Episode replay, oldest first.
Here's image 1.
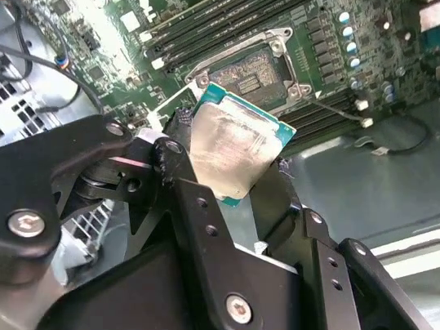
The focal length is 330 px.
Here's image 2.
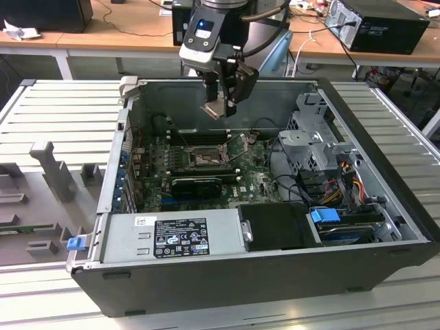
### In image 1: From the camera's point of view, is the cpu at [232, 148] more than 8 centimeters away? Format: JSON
{"answer": true}

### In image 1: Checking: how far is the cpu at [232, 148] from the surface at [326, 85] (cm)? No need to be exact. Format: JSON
{"answer_cm": 20}

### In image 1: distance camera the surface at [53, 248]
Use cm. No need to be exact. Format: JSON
{"answer_cm": 6}

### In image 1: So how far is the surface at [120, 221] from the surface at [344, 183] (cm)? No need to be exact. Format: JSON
{"answer_cm": 26}

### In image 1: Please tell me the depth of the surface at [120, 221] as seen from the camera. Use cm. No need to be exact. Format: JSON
{"answer_cm": 39}

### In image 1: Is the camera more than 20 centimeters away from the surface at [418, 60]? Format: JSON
{"answer": true}

